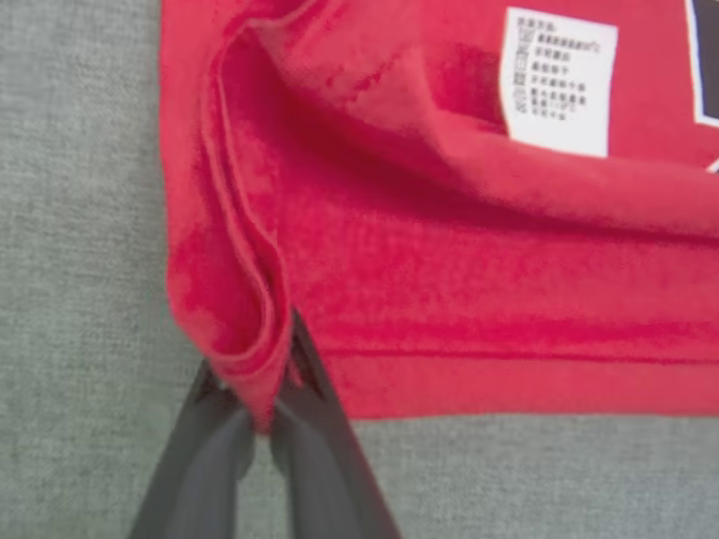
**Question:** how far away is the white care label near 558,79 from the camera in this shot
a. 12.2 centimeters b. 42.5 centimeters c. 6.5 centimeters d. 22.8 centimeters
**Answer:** a.

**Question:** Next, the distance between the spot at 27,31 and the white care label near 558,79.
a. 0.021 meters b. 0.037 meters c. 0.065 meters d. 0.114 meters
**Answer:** d.

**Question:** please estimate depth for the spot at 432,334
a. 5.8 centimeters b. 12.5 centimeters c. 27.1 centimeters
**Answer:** b.

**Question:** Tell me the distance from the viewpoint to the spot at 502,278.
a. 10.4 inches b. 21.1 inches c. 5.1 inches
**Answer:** c.

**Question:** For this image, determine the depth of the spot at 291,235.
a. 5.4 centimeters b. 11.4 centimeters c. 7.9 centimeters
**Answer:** b.

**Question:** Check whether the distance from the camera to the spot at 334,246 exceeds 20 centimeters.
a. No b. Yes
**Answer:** a.

